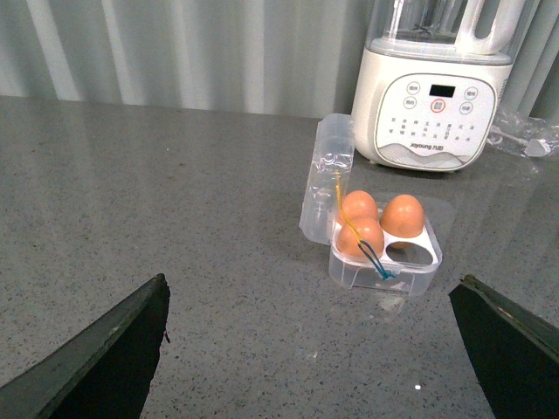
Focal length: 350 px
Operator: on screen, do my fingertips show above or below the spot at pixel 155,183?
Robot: Below.
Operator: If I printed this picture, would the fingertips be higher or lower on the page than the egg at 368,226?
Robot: Lower.
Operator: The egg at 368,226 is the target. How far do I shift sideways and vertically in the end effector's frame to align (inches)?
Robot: Right by 2.8 inches, down by 3.7 inches.
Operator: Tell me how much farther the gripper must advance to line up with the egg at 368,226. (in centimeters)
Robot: 18.6 centimeters.
